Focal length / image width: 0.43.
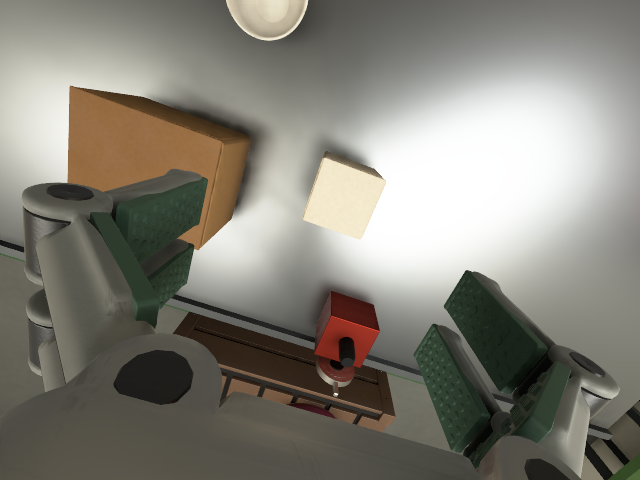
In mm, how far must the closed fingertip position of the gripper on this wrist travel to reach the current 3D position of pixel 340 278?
428

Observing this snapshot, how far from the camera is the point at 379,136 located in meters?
0.455

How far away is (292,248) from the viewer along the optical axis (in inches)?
20.93

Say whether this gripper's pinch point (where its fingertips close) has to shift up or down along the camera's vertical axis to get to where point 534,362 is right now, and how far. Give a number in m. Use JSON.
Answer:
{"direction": "down", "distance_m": 0.020}

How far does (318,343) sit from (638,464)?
1.996 metres

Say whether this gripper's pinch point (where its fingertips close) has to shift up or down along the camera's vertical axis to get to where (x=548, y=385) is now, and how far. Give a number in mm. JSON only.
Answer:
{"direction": "down", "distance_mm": 17}

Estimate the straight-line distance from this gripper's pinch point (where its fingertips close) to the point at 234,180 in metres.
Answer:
0.356

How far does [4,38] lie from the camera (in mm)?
425

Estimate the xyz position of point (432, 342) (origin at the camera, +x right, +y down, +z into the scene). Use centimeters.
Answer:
(5.0, 4.6, 12.9)

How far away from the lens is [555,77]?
1.366 feet

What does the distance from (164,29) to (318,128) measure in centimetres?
25.6

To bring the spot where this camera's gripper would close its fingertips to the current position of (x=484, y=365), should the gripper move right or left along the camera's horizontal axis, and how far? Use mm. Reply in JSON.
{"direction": "right", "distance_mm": 55}

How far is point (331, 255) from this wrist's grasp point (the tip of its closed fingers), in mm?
406

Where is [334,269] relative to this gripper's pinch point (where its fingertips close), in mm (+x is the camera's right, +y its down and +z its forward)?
(26, 40, 416)

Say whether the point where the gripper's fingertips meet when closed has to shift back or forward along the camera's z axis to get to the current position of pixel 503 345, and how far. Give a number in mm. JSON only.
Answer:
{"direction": "back", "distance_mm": 35}

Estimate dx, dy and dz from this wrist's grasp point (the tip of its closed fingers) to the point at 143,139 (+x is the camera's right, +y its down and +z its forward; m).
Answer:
(-0.209, -0.134, 0.213)

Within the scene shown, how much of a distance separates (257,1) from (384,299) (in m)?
0.508

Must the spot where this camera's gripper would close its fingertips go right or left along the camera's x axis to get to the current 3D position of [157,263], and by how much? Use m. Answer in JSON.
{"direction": "left", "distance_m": 0.059}

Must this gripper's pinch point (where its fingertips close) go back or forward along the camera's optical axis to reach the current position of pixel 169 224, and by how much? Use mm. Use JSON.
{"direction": "back", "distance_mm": 35}

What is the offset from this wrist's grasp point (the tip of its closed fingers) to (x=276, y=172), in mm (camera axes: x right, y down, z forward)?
(-73, -128, 353)
